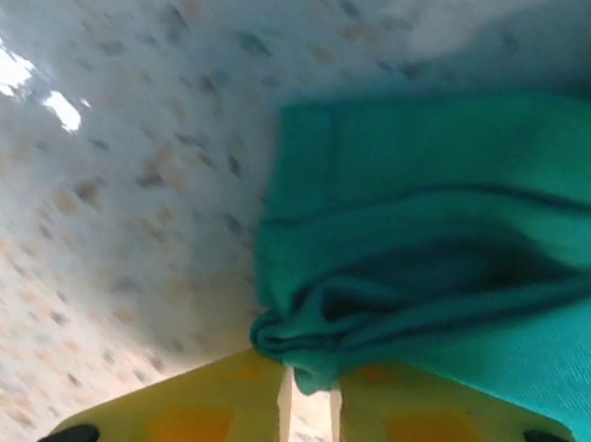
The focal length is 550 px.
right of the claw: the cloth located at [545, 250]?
yes

